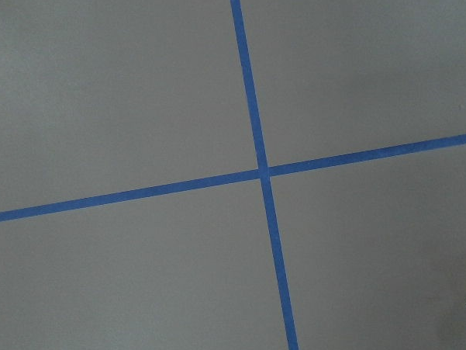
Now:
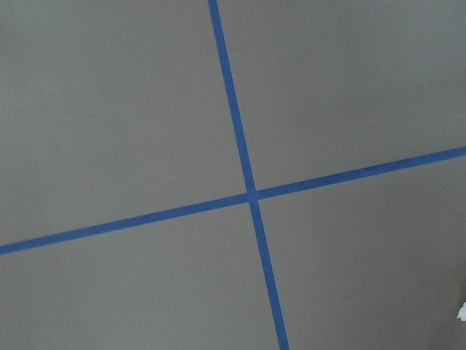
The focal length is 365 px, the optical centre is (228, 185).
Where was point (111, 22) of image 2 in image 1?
out of view
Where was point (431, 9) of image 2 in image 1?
out of view
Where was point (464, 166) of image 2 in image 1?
out of view
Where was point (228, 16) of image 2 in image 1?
out of view
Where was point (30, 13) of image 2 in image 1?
out of view
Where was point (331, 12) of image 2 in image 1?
out of view
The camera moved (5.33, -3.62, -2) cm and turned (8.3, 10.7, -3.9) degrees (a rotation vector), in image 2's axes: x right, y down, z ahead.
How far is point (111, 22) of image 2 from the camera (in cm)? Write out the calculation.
In image 1: out of view, so can't triangulate
Depth ≈ 39.4 cm
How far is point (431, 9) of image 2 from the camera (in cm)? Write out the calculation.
In image 1: out of view, so can't triangulate
Depth ≈ 38.7 cm
